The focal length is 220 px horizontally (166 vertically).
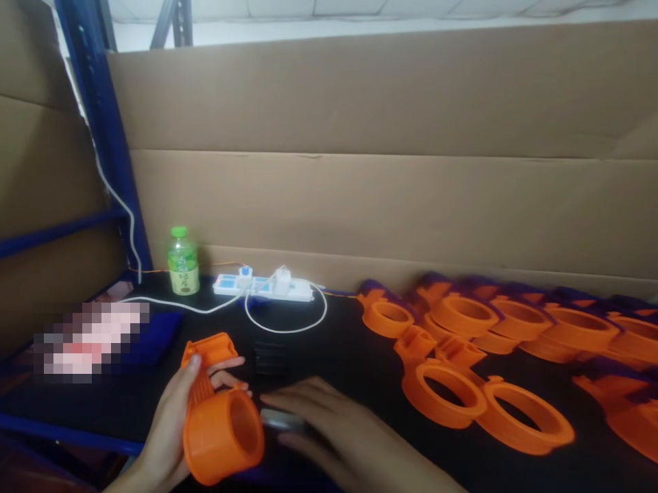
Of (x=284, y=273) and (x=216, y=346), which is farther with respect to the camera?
(x=284, y=273)

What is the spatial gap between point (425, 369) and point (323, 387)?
0.589 ft

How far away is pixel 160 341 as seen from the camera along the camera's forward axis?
295 mm

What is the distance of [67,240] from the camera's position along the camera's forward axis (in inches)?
11.12

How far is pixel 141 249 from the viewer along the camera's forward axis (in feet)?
1.405

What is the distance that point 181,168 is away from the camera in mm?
351

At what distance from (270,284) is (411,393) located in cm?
30.8

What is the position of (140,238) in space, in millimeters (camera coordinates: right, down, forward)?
(-440, -23, 415)

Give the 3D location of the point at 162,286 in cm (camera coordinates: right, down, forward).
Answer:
(-41.6, 14.1, 46.6)

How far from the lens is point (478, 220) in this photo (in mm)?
550

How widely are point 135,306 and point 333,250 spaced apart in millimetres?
574

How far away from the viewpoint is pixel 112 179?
1.017 ft

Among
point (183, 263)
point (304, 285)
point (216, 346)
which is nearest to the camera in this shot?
point (216, 346)

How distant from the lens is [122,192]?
331mm

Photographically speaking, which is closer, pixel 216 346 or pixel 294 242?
pixel 216 346

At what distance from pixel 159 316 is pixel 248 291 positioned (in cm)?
19.2

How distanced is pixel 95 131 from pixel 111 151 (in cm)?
4.4

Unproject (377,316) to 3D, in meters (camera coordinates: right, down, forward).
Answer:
(0.085, 0.179, 0.490)

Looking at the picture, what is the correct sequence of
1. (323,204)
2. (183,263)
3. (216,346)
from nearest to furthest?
(216,346) → (183,263) → (323,204)

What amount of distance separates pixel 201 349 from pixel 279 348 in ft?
0.494

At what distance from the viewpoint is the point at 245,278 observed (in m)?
0.498

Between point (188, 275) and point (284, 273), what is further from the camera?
point (284, 273)

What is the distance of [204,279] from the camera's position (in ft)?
1.598
